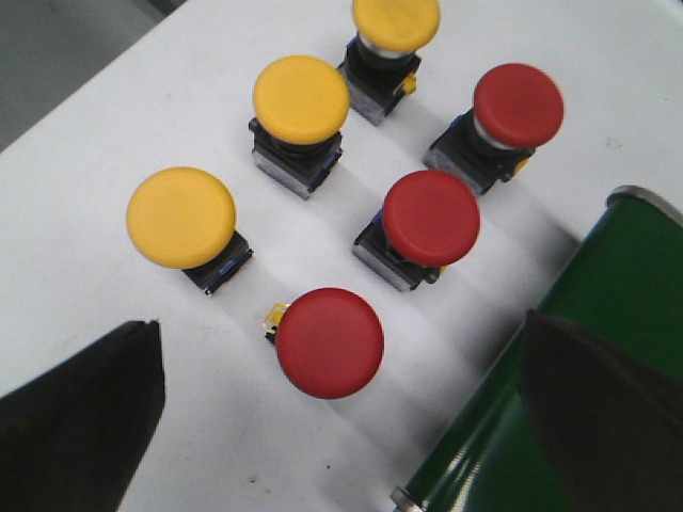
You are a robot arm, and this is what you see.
Operator: Can you estimate how far the spot at x=285, y=352 is from the spot at x=241, y=53? (Unit: millimetres) Reply in plain English.
Robot: About 182 mm, straight-line.
Operator: How far away from the viewer does the spot at x=285, y=352 sit? (Unit: millimetres) Reply in plain English.
Robot: It's about 184 mm away.
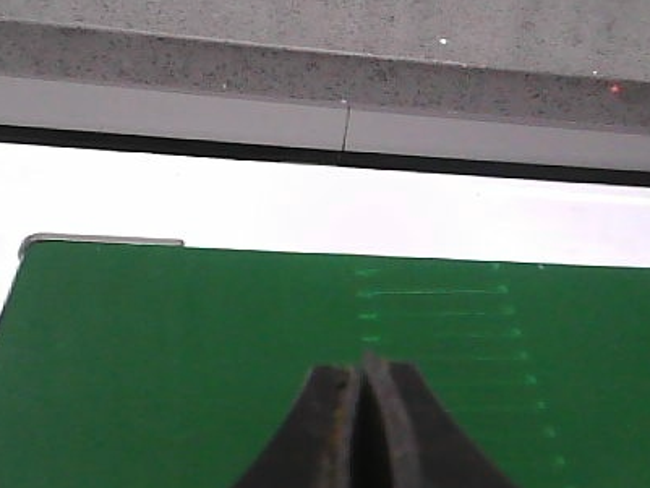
Operator: Can you estimate how far the spot at x=193, y=255 is from the spot at x=461, y=355? (Unit: millimetres) Reply in plain English.
Robot: About 146 mm, straight-line.
Operator: How far away from the viewer does the spot at x=393, y=325 sit? (Unit: millimetres) Reply in plain English.
Robot: It's about 392 mm away.
